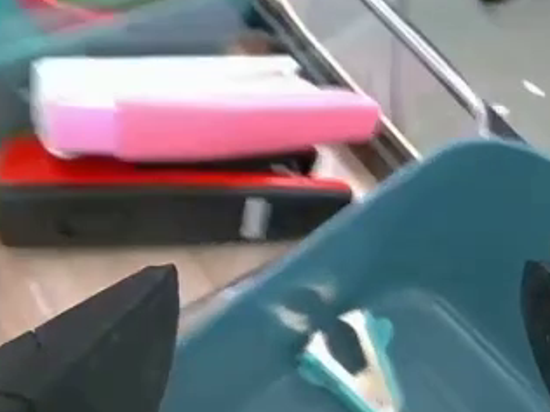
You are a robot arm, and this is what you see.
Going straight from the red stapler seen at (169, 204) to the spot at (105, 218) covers 3.2 cm.
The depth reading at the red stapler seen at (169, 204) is 28.8 cm.
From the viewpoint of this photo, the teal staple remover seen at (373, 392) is 28.3 cm away.
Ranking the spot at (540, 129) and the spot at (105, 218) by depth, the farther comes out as the spot at (540, 129).
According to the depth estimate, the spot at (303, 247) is 20.9 cm from the camera.
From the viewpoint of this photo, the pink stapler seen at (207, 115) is 27.2 cm away.
